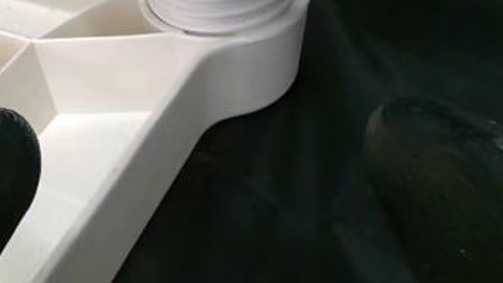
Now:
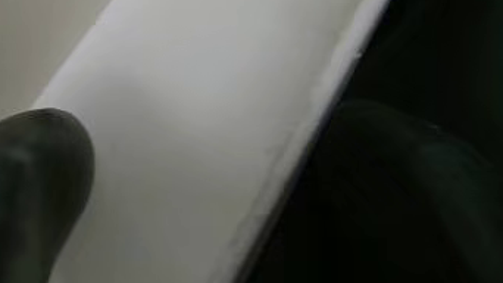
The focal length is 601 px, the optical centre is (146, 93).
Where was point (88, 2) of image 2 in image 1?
out of view
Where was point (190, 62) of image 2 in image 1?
hidden
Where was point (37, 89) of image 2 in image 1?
out of view
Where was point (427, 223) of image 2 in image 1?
on the gripper
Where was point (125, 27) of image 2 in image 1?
out of view
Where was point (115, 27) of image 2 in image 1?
out of view
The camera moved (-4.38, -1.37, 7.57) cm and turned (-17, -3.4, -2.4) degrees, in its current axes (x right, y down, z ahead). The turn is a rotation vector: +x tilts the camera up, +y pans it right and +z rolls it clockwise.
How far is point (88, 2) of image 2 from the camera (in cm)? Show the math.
Match in image 1: out of view, so can't triangulate
Depth by eye ≈ 13.9 cm
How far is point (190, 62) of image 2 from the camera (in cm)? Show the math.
Match in image 1: hidden, so can't triangulate
Depth by eye ≈ 12.9 cm
